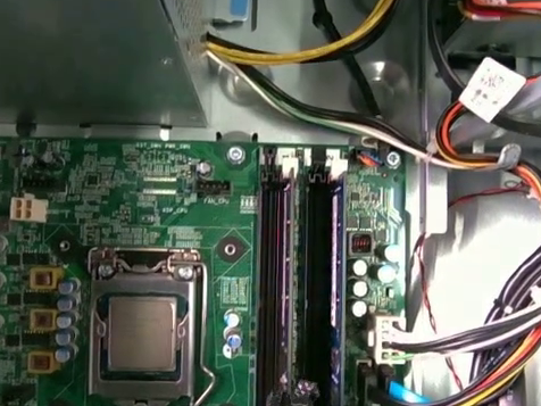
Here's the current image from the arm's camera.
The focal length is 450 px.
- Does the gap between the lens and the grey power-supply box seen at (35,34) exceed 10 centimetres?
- Yes
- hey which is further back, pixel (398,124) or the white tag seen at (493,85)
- Pixel (398,124)
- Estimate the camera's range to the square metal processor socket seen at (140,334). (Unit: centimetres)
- 19.2 centimetres
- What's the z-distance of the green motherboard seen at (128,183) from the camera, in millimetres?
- 206 millimetres
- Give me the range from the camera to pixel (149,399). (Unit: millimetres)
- 192 millimetres
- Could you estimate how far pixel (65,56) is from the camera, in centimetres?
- 14.2 centimetres
